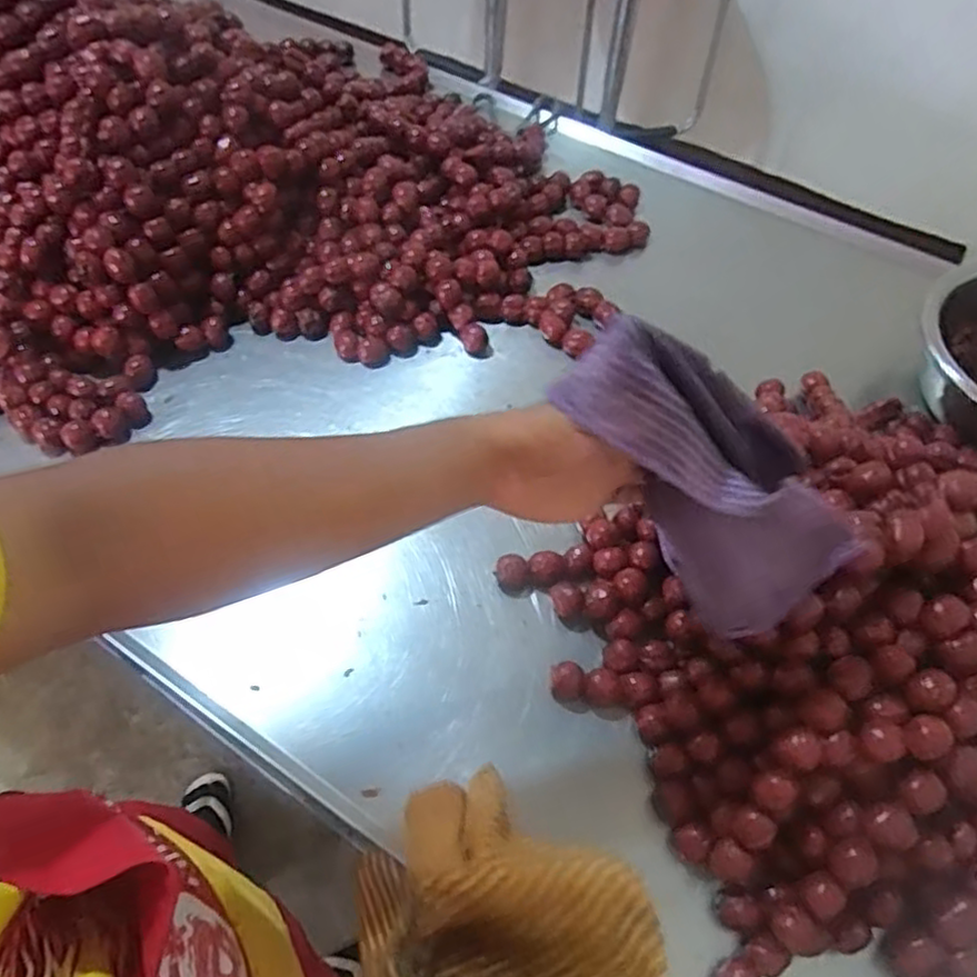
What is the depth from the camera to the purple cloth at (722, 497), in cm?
50.0
